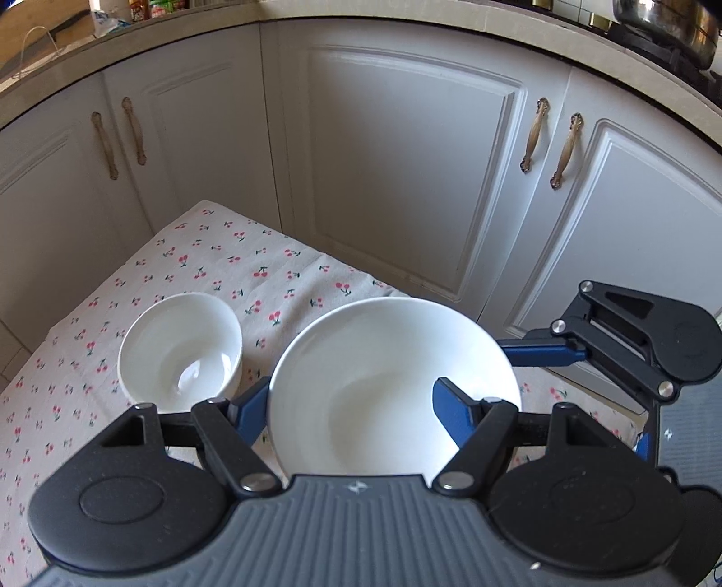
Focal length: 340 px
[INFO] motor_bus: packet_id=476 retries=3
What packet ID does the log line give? 476
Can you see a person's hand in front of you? No, there isn't one.
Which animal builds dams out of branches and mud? A beaver
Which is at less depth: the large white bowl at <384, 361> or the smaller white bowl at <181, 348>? Looks like the large white bowl.
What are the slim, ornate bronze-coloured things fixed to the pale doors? They are handles for the cupboard doors.
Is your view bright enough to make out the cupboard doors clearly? Yes, the scene is well lit and the doors show up clearly.
